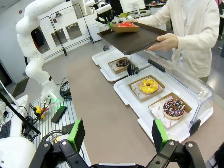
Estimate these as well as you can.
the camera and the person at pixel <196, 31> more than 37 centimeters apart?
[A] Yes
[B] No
[A]

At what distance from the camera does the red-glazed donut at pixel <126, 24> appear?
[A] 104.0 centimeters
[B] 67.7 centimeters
[B]

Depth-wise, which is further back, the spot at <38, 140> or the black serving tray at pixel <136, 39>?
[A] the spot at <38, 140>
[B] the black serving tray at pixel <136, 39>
[A]

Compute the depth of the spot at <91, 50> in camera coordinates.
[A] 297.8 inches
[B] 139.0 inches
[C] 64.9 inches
[B]

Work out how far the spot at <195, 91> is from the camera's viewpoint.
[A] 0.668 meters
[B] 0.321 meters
[B]

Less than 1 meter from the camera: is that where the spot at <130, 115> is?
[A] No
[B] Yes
[B]

